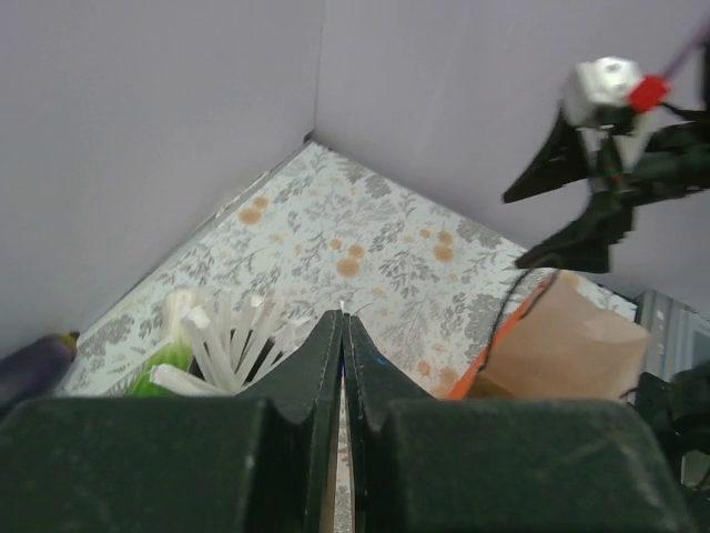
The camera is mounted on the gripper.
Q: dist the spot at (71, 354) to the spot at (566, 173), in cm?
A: 61.6 cm
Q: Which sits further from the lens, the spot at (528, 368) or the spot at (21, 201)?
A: the spot at (528, 368)
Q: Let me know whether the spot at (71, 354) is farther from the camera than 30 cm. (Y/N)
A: Y
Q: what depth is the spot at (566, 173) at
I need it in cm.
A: 41.6 cm
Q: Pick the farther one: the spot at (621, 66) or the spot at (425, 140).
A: the spot at (425, 140)
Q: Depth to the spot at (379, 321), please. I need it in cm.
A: 68.6 cm
